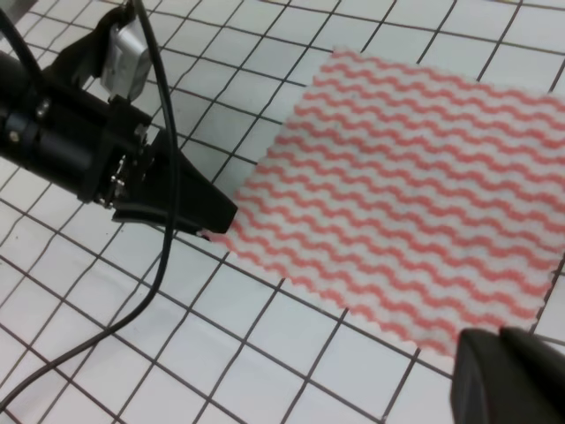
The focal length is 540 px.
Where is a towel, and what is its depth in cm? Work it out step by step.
Location: (404, 198)
Edge pixels: (284, 125), (560, 256)
Span in the image = sqrt((560 - 284)**2 + (256 - 125)**2) = 306 px
Physical span ~ 20.8 cm
Distance from the camera = focal length * physical span / span in the image = 540 * 20.8 / 306 = 36.7 cm
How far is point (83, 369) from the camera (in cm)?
36.0
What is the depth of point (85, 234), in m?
0.420
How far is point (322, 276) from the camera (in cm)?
33.9
